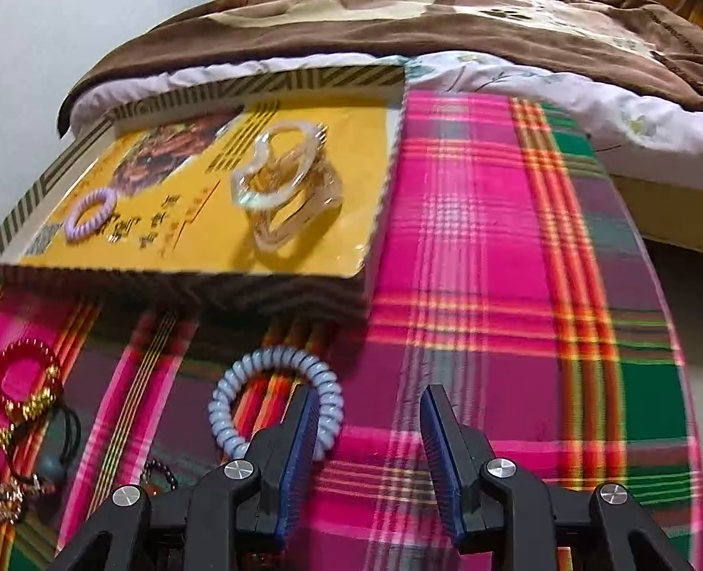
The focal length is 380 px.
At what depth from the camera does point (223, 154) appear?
267mm

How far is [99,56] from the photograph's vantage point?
115.8 cm

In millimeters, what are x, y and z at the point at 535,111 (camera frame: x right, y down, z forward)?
(158, -154, 279)

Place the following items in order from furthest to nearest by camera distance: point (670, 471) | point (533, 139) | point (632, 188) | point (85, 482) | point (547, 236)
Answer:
point (632, 188)
point (533, 139)
point (547, 236)
point (85, 482)
point (670, 471)

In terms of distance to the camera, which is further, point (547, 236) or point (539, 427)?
point (547, 236)

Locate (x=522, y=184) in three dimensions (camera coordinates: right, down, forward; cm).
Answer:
(10.6, -6.5, 21.6)

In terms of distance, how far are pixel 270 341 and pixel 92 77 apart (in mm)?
861

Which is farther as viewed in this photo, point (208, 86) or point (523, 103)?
point (208, 86)

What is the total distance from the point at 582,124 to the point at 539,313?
0.44m

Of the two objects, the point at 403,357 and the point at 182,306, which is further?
the point at 182,306

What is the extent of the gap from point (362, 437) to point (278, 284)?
6.7 cm

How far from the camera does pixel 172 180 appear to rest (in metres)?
0.26

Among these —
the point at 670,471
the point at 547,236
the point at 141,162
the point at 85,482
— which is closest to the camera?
the point at 670,471

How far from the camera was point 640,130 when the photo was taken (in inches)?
16.30

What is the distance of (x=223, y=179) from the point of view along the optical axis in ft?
0.80

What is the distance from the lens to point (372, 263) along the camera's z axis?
15.9cm

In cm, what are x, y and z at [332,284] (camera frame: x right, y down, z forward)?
(-0.7, 0.0, 14.1)

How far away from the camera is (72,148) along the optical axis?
0.961 ft

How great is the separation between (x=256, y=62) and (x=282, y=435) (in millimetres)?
661

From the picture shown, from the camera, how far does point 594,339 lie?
145mm

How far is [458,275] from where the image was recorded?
6.97 inches

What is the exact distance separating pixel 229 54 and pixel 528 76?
0.52 meters

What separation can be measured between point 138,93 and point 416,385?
757mm
